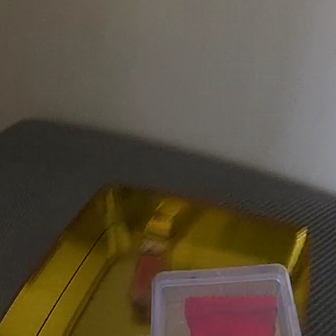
1. Please compare the spot at (241, 168) and the spot at (34, 196) and say which is nearer to the camera.
the spot at (34, 196)
2. Distance from camera: which is greater, the spot at (285, 197) or the spot at (252, 305)?
the spot at (285, 197)
3. which of the spot at (284, 93) and the spot at (42, 164) does the camera see from farther away
the spot at (42, 164)
4. Depth to the spot at (286, 184), please.
approx. 17.1 in
5. Measure the spot at (286, 184) to the spot at (42, 164), straight line.
approx. 13.9 in
